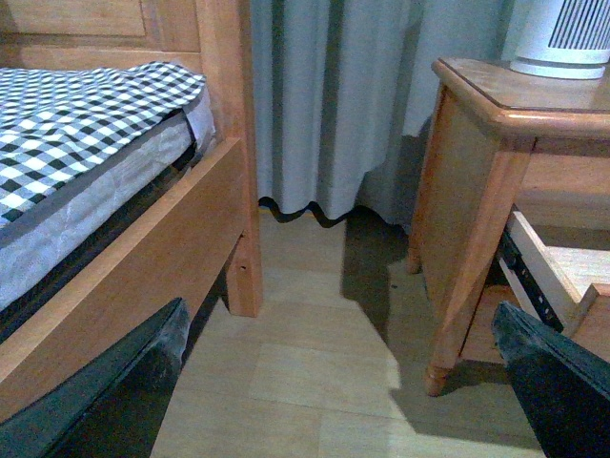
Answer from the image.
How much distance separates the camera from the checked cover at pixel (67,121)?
32.1cm
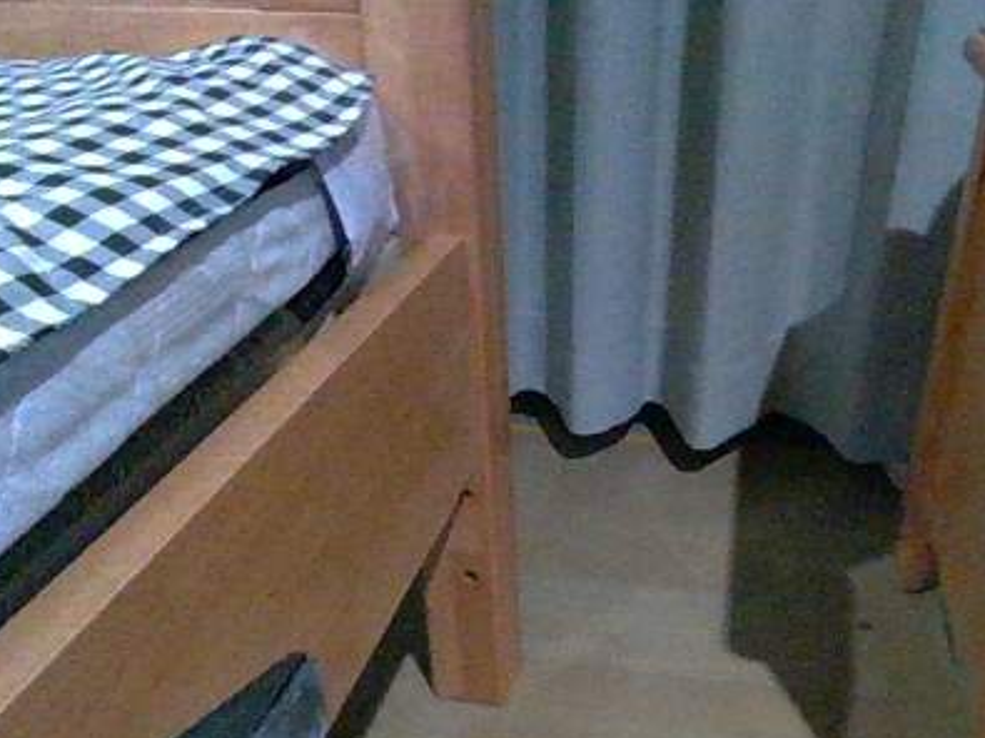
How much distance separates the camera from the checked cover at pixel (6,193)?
32.1cm
